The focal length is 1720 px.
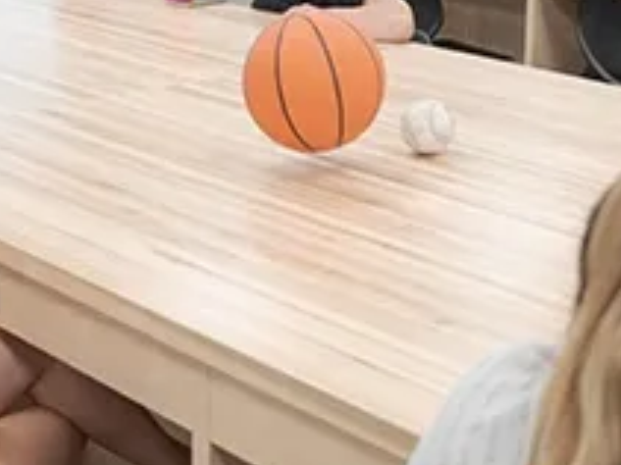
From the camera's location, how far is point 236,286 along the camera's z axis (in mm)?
2081

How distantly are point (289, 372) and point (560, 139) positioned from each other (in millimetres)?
1135

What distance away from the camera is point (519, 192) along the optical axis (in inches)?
98.3

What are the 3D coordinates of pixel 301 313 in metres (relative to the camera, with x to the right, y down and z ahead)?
(-0.01, 0.09, 1.99)

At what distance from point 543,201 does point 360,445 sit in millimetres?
791

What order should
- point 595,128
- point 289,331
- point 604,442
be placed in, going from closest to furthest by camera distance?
point 604,442 → point 289,331 → point 595,128

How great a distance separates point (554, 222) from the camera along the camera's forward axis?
2346 millimetres

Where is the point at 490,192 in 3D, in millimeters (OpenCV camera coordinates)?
(256, -57, 2491)

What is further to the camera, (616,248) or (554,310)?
(554,310)

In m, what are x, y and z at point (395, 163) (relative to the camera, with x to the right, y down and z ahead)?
(0.13, -0.11, 2.67)

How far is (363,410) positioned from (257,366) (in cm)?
17

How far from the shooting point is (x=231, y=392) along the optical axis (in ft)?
6.33

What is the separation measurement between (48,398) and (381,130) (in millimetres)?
759

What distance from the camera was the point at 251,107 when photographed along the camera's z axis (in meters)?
2.64

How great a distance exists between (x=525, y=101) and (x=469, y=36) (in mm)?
3302

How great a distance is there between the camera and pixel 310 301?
2.03 metres

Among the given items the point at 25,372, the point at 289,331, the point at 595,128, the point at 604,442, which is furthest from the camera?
the point at 595,128

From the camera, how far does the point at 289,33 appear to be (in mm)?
2605

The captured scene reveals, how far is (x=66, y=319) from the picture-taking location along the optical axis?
7.20 feet

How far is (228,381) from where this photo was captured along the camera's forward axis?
1.93 m

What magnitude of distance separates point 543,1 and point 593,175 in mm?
3160

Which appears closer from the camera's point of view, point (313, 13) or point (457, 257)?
point (457, 257)

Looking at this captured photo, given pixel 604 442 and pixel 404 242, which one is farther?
pixel 404 242
